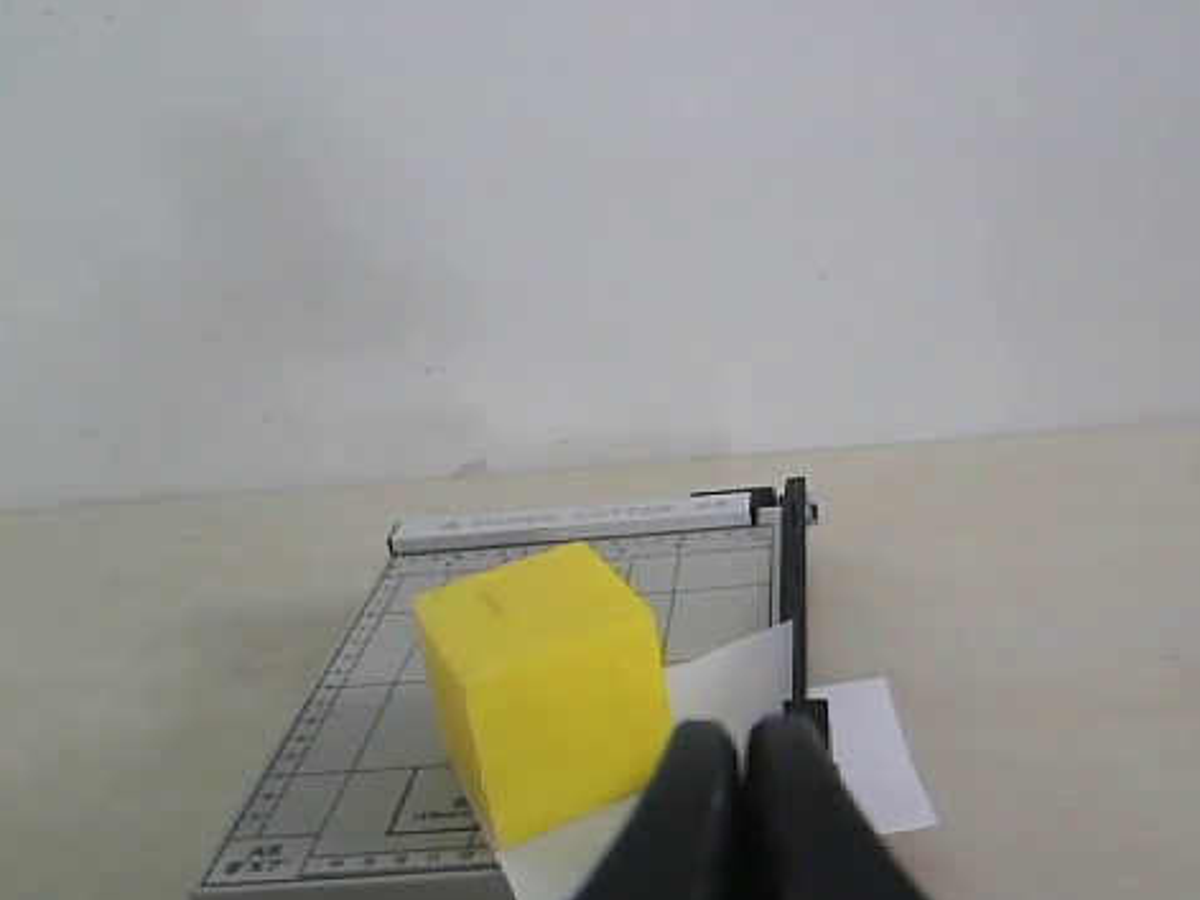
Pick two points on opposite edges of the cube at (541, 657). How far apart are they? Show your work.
Actual size ≈ 8.2 cm
Endpoints: (511, 565), (592, 809)
Size in pixels = √((592 − 511)² + (809 − 565)²) = 257 px
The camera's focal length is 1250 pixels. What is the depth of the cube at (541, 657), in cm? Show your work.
Depth = focal length × actual size / size in pixels = 1250 × 8.2 / 257 = 39.9 cm
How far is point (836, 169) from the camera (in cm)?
63.5
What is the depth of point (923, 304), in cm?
66.3
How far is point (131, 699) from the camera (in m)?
0.558
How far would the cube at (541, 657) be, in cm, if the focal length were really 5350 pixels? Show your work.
Depth = focal length × actual size / size in pixels = 5350 × 8.2 / 257 = 170.7 cm
